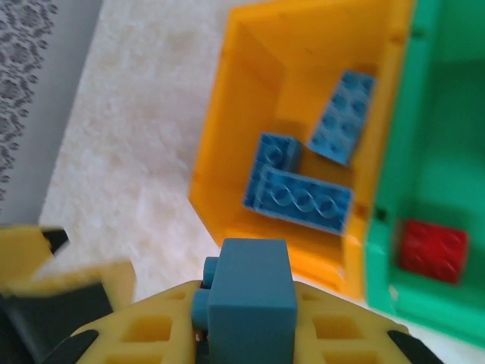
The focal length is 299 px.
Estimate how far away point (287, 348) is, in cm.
6.7
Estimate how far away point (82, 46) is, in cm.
52.7
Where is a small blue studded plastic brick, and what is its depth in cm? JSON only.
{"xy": [249, 291], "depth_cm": 6.8}
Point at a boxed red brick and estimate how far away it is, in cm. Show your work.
Location: (432, 251)
Edges: (426, 276), (439, 225)
Apparent size = √((439 − 426)² + (276 − 225)²) = 53 px
Real size ≈ 3.0 cm
Depth = focal length × real size / apparent size = 299 × 3.0 / 53 = 16.9 cm
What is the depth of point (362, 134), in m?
0.21
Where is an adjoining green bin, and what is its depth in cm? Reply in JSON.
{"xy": [447, 151], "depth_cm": 19.2}
